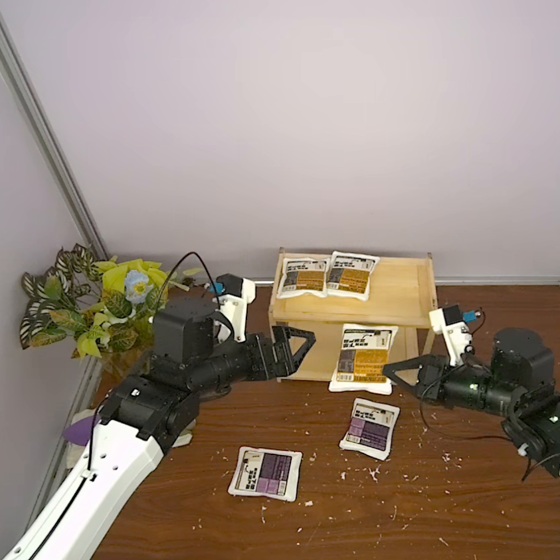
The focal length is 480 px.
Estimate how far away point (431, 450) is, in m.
0.950
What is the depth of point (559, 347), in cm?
110.9
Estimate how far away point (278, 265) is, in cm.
96.1
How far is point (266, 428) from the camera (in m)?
0.988
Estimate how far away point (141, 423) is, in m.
0.507
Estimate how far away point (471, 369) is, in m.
0.659
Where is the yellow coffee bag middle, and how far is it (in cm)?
(349, 274), 93.0 cm
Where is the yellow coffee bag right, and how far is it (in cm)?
(301, 276), 93.3 cm
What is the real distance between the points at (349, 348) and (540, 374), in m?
0.296
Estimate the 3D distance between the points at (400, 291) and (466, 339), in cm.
25.2
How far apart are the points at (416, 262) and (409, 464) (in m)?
0.401
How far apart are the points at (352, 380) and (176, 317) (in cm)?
31.5
